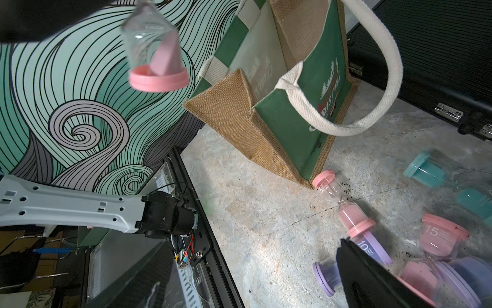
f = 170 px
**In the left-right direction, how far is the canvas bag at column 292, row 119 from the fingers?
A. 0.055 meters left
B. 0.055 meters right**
B.

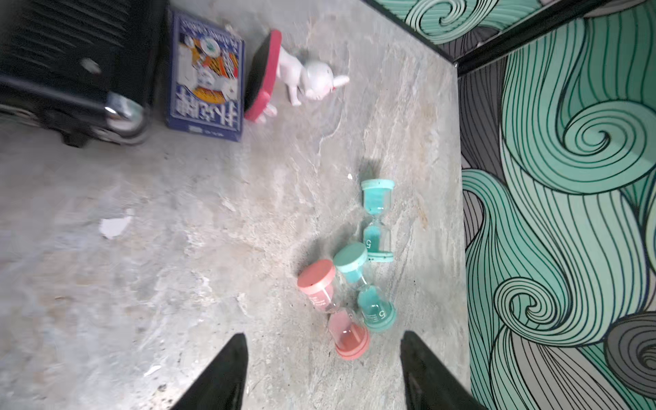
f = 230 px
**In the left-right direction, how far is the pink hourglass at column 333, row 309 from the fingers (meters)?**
0.012 meters right

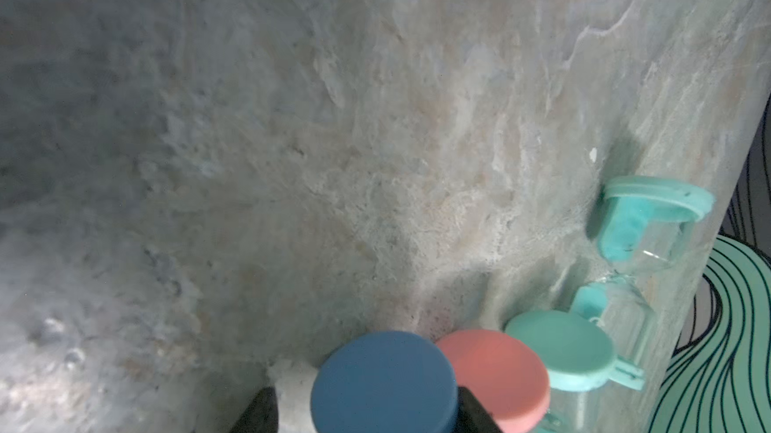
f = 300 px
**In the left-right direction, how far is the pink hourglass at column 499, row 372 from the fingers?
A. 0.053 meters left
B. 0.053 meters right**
B.

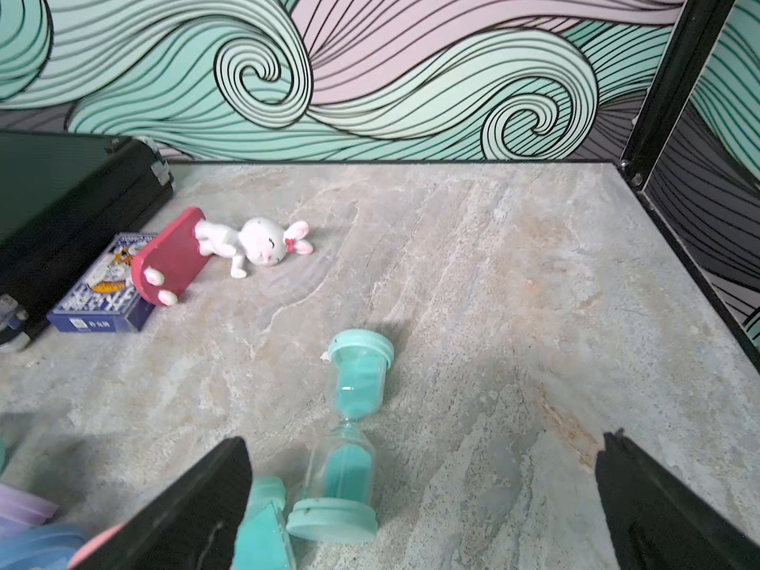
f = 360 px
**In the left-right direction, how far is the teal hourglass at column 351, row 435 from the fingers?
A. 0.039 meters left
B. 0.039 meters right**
A.

